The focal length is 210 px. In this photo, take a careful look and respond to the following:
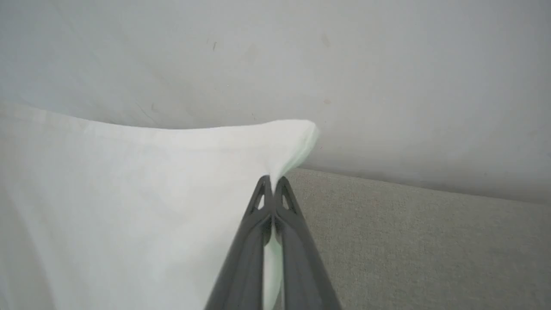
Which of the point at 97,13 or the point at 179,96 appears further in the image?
the point at 179,96

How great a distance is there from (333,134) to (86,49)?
16.98 inches

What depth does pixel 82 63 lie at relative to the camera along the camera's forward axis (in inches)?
14.18

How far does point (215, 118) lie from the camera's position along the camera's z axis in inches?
15.52

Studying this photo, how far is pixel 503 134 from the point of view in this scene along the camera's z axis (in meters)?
0.278

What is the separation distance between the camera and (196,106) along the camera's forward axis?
379 millimetres

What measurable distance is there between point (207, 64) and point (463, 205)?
38.4 cm

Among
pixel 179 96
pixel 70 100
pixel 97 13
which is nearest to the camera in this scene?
pixel 97 13

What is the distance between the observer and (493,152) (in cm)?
30.7

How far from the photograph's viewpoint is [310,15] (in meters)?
0.222

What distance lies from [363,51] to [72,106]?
2.054ft

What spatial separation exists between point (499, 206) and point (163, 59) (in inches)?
19.48

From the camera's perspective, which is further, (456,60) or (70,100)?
(70,100)

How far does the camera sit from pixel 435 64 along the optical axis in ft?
0.756

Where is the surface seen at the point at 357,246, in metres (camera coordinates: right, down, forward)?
(0.091, 0.101, 0.233)

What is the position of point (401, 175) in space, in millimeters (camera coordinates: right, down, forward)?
(241, 40, 401)

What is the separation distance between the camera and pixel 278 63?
276 mm
